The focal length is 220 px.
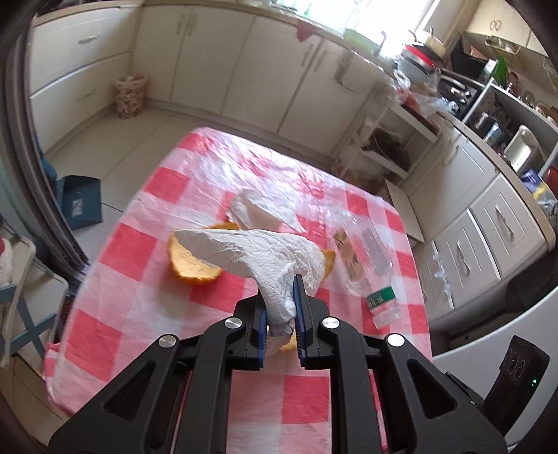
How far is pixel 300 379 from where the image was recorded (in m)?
0.180

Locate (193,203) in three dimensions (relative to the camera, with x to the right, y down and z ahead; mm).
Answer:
(-111, -31, 264)

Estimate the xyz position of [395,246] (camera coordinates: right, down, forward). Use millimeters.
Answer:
(233, 38, 381)

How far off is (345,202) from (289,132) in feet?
3.105

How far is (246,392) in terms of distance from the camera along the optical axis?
0.508 feet

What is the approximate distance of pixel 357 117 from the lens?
1038mm

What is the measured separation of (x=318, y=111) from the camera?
1.059 m

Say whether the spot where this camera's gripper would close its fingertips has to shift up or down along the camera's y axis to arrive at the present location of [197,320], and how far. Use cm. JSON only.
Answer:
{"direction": "down", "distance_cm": 5.5}

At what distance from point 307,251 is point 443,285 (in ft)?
2.714

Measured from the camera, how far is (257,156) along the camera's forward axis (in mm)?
378

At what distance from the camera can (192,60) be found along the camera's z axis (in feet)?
2.863

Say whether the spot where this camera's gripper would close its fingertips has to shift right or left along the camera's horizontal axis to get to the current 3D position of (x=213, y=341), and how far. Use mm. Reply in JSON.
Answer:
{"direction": "left", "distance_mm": 23}

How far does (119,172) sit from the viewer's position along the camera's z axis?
28.76 inches

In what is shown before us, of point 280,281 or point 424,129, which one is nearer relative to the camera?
point 280,281

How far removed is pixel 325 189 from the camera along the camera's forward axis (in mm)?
399

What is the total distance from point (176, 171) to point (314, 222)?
0.732 feet

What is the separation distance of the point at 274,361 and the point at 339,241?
0.180 meters

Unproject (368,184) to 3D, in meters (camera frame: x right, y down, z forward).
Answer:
(0.513, -0.242, 1.123)

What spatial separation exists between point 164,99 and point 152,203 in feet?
4.145

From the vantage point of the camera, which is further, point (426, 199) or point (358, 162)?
point (358, 162)

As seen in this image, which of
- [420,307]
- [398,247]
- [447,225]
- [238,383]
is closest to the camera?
[238,383]

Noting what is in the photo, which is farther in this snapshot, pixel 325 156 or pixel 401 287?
pixel 325 156

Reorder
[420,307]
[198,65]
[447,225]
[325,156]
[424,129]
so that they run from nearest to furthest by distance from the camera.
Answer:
[420,307] → [447,225] → [424,129] → [198,65] → [325,156]

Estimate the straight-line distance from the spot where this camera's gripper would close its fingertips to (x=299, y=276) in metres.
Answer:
0.023

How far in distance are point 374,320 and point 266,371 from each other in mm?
147

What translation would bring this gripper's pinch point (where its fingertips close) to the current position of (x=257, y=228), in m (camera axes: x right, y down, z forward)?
(-0.025, -0.032, 0.142)

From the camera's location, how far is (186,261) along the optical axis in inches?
7.64
